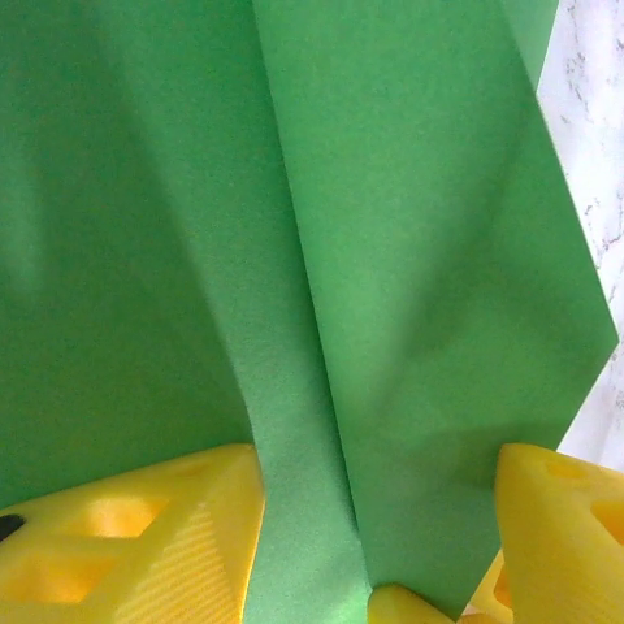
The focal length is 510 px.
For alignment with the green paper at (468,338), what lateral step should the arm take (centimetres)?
My estimate is 1.5 centimetres right.

